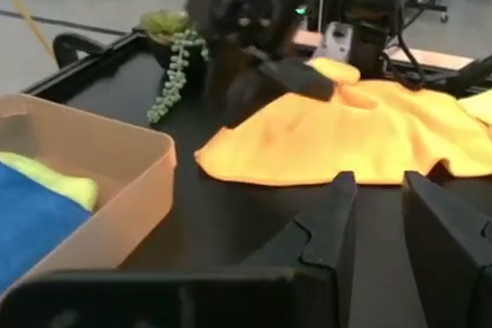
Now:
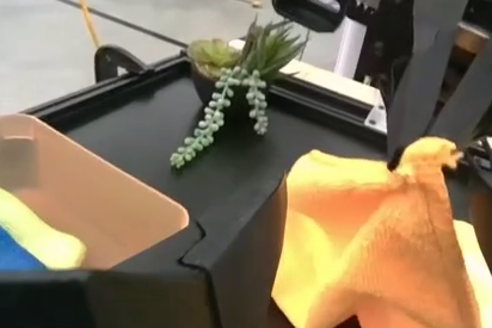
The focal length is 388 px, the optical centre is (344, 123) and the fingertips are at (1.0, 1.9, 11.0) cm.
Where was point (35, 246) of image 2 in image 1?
[61, 188]
